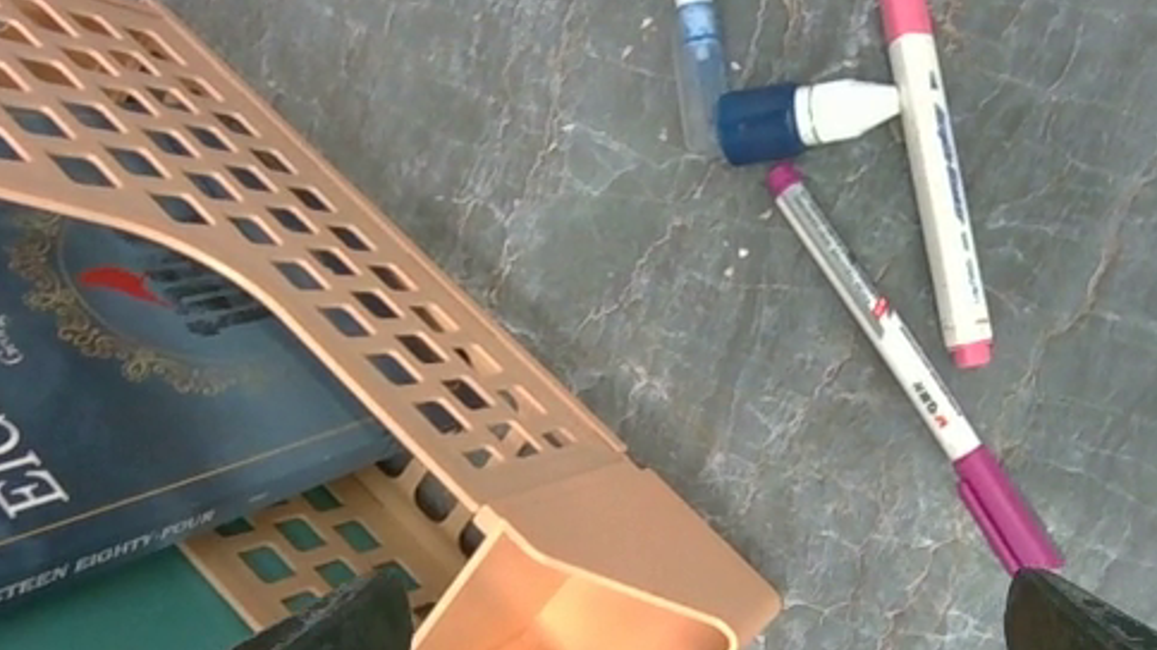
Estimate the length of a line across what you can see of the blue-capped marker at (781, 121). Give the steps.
Real size ≈ 5.2 cm
Opposite edges: (717, 130), (899, 107)
Apparent size = sqrt((899 - 717)^2 + (130 - 107)^2) = 183 px
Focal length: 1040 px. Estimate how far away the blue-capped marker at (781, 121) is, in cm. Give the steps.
Depth = focal length * real size / apparent size = 1040 * 5.2 / 183 = 29.6 cm
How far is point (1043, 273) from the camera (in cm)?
28.8
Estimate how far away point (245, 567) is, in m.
0.311
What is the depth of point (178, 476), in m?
0.268
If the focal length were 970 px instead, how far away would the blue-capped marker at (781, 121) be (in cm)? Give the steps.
Depth = focal length * real size / apparent size = 970 * 5.2 / 183 = 27.6 cm
